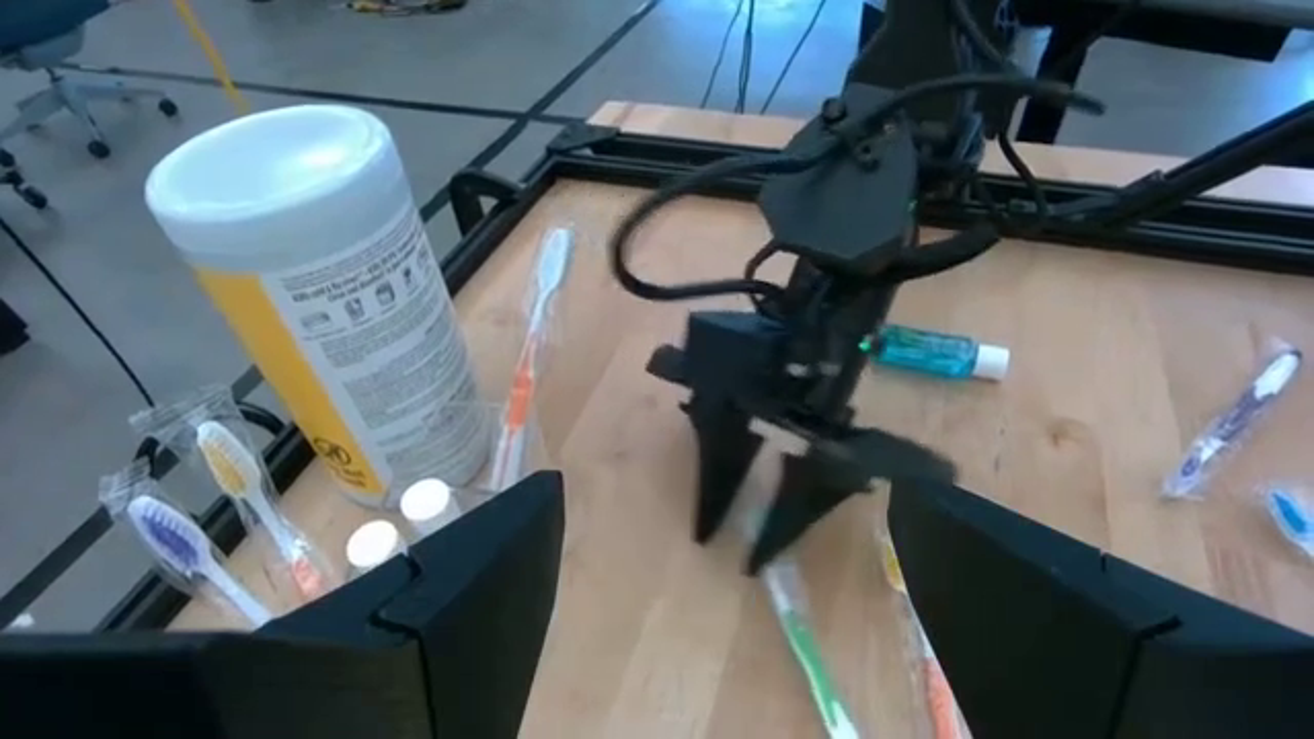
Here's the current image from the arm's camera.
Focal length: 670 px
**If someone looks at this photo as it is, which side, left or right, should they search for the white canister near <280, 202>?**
left

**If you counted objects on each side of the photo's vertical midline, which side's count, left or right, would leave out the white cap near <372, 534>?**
right

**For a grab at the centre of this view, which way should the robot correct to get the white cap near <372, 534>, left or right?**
left

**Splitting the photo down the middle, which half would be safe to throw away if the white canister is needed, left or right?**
right

